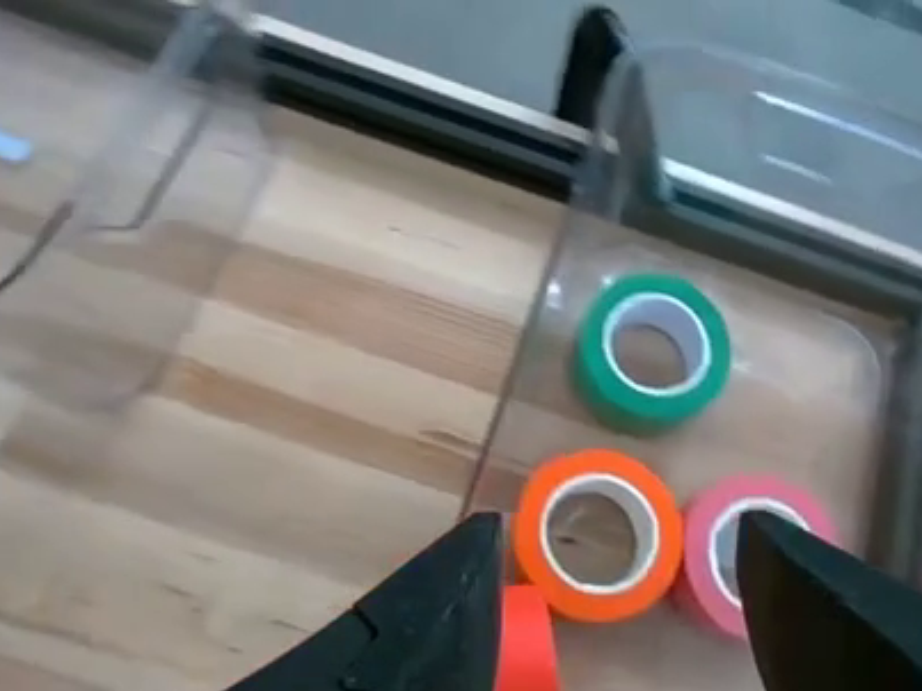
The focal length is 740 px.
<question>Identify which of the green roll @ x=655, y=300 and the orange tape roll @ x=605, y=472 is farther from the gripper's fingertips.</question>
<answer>The green roll.</answer>
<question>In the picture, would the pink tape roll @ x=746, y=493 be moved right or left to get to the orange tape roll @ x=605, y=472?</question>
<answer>Left.</answer>
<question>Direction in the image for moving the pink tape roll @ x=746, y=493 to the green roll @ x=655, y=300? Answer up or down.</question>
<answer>Up.</answer>
